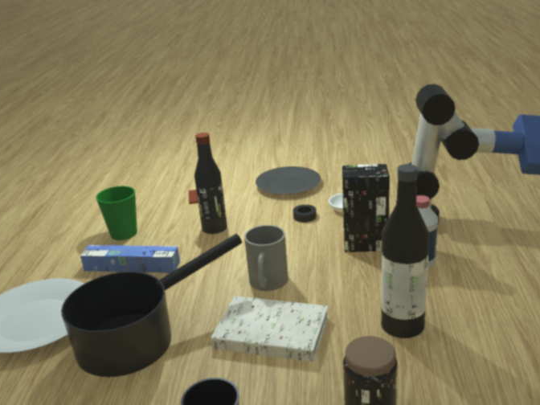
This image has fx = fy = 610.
From where the camera stands, is the pot seen at (x=124, y=308) or the cup seen at (x=119, y=211) closer? Tell me briefly.
The pot sits closer.
From where the camera stands, is the point at (x=47, y=95) or the box seen at (x=365, y=206) closer? Tell me briefly.
The box seen at (x=365, y=206) sits closer.
From where the camera stands, is the point at (x=54, y=317) or the point at (x=375, y=390) closer? Tell me briefly.
The point at (x=375, y=390) sits closer.
From where the camera stands, is the point at (x=39, y=338) or the point at (x=97, y=269) closer? Tell me briefly.
The point at (x=39, y=338) sits closer.
From where the camera stands, is the point at (x=51, y=308) or the point at (x=419, y=319) closer? Tell me briefly.
The point at (x=419, y=319) sits closer.
How far is the cup seen at (x=119, y=211) to the box seen at (x=365, y=206), in centimetres? Roughly is fine. Tell me briefly.
Best guess: 55 centimeters.
What's the straight distance from the pot seen at (x=124, y=308) over to the point at (x=419, y=319), in centimetres? Roughly is fine. Tell me briefly.
Best guess: 54 centimeters.
